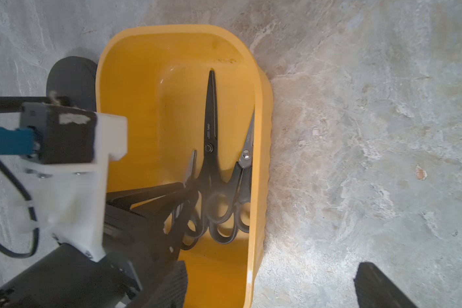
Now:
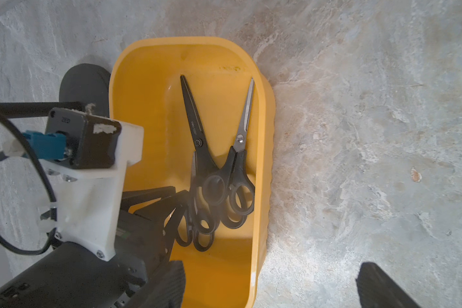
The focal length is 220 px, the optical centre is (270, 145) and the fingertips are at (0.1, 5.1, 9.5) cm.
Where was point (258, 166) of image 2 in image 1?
[254, 164]
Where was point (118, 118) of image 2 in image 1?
[102, 111]
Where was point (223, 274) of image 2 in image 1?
[218, 276]
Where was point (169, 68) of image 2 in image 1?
[160, 59]
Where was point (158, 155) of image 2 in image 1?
[151, 151]
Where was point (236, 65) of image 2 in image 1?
[231, 57]
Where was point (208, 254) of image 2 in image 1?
[203, 256]
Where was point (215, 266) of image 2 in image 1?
[210, 267]
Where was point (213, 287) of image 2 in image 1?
[208, 290]
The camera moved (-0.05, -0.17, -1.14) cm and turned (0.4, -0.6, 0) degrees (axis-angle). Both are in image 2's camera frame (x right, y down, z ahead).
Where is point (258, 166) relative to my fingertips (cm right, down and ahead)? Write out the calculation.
In image 1: (254, 164)
Lens distortion: small
Corrected for the turn = (254, 164) rotated by (-0.4, 0.6, 0) degrees = (256, 166)
Parallax in x = 256 − 258 = -2 px, too small to triangulate
Depth ≈ 17.5 cm
Right of the camera = (x − centre x) × depth ÷ focal length = (258 − 270) × 17.5 ÷ 220 = -1.0 cm
Down from the camera = (y − centre y) × depth ÷ focal length = (166 − 145) × 17.5 ÷ 220 = 1.7 cm
From the fingertips = (right, down, depth) − fingertips = (-1.0, 1.7, 17.5) − (0.1, 5.1, 9.5) = (-1.1, -3.4, 8.0) cm
Is that point where the fingertips would close? no
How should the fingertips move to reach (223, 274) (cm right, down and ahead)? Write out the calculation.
In image 1: (218, 276)
Lens distortion: small
Corrected for the turn = (218, 276) rotated by (-0.4, 0.6, 0) degrees = (220, 278)
Parallax in y = 278 − 274 = 4 px, too small to triangulate
Depth ≈ 27.0 cm
Right of the camera ≈ -5.7 cm
Down from the camera ≈ 14.6 cm
From the fingertips = (right, down, depth) − fingertips = (-5.7, 14.6, 27.0) − (0.1, 5.1, 9.5) = (-5.8, 9.5, 17.5) cm
Is that point where the fingertips would close? no
